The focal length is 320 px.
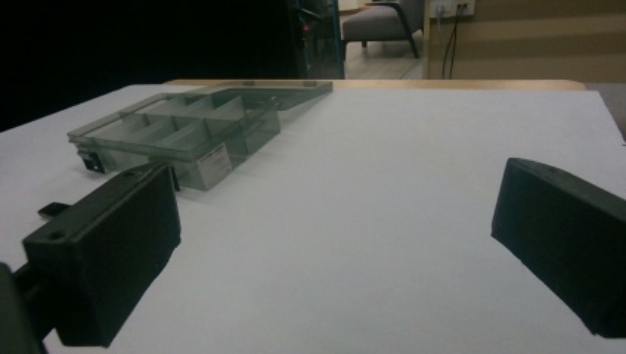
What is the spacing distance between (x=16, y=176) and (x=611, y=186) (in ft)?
1.86

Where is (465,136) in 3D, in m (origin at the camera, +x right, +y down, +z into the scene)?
(0.141, -0.037, 0.294)

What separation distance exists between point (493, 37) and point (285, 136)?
1.28m

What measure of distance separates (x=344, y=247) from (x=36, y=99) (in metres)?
0.84

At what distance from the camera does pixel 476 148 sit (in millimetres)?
275

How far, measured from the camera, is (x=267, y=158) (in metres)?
0.32

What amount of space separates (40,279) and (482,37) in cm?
154.6

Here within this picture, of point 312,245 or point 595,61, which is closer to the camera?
point 312,245

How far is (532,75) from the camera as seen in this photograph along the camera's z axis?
4.090 feet

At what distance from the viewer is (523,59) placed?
48.75 inches

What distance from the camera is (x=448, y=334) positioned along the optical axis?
14.6 centimetres

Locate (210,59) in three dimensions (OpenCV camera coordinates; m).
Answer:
(-0.363, -0.417, 1.140)

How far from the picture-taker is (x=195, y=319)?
0.17 metres

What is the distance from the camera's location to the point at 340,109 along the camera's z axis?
402 millimetres

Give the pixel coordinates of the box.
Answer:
[176, 133]

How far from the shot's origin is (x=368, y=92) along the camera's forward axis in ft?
1.45
